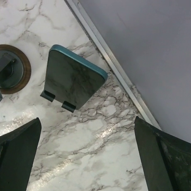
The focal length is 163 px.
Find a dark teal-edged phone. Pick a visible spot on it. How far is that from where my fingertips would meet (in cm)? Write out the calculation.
Where the fingertips would meet: pixel (87, 121), depth ≈ 14.9 cm
Dark teal-edged phone: pixel (74, 79), depth ≈ 20.5 cm
Ahead = object depth − fingertip depth = 20.5 − 14.9 = 5.6 cm
Right of the fingertips ≈ -1.8 cm
Down from the fingertips ≈ -4.6 cm
Total distance = √(ahead² + right² + down²) = √(5.6² + (-1.8)² + (-4.6)²) = 7.5 cm
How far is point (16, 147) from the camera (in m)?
0.101
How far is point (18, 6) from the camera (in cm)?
30.6
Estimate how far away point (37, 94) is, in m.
0.325
